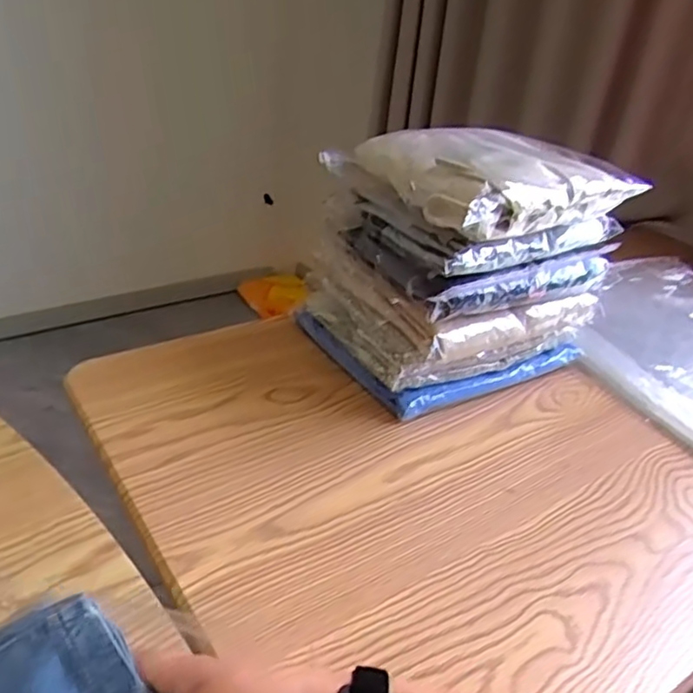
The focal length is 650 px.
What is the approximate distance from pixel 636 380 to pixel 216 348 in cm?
51.2

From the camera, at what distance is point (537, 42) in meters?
1.334

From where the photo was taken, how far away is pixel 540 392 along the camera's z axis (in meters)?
0.780

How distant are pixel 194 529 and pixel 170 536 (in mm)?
20

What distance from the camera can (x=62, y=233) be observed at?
231.7cm

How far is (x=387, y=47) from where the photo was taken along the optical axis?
65.02 inches

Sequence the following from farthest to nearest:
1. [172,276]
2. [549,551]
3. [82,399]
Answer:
[172,276] > [82,399] > [549,551]

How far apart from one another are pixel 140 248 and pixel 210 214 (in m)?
0.299

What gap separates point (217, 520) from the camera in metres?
0.550

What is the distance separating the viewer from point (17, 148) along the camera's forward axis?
2.264m

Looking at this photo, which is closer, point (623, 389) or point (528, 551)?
point (528, 551)

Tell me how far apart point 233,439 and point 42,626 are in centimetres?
27.7

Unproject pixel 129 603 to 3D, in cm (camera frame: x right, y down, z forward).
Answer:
(-16.2, 19.2, 48.4)

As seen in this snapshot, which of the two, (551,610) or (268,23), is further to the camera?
(268,23)

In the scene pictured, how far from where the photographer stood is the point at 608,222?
729 millimetres

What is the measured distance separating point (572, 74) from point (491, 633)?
1163mm

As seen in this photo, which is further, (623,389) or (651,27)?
(651,27)

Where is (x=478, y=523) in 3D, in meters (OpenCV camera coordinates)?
(0.118, 0.159, 0.582)

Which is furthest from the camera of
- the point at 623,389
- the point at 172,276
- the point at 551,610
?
the point at 172,276

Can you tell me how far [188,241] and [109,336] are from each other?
510 millimetres

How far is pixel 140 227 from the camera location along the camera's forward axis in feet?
8.037

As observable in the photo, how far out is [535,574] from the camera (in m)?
0.542

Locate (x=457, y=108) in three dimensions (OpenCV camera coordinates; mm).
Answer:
(266, -571, 1558)
